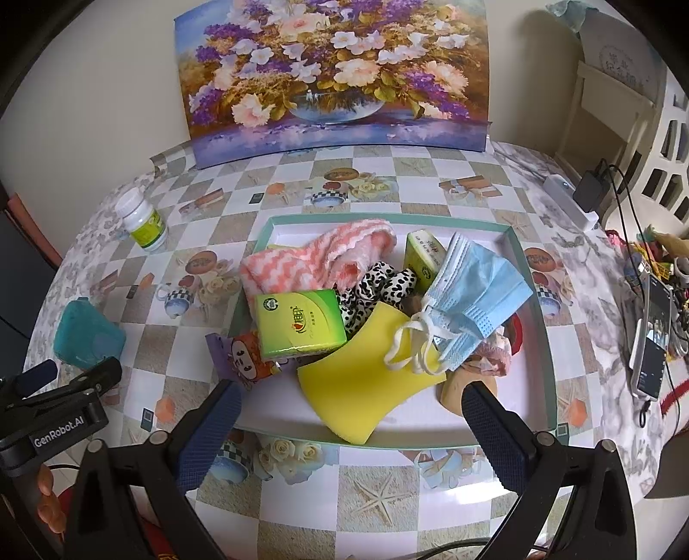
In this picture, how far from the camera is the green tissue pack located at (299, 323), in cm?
19 cm
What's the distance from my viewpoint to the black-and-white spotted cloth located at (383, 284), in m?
0.22 m
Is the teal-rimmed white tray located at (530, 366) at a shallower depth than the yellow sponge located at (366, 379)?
nope
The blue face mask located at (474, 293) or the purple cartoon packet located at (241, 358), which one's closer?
the blue face mask
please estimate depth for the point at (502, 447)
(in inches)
3 in
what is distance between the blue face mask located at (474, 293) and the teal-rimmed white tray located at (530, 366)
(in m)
0.12 m
